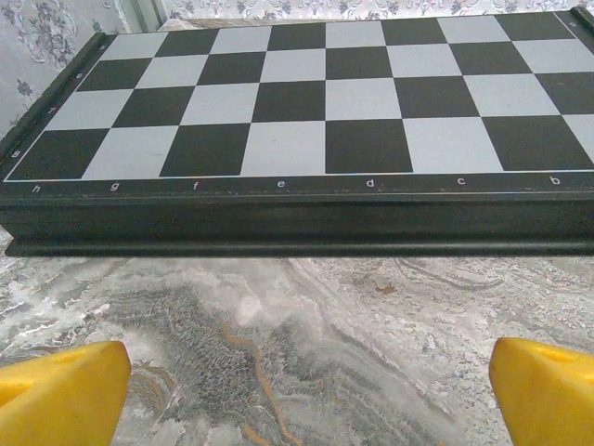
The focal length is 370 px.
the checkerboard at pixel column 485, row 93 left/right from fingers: right: 3.9 in
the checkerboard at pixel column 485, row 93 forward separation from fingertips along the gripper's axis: 5.7 in
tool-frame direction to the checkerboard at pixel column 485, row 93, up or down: up
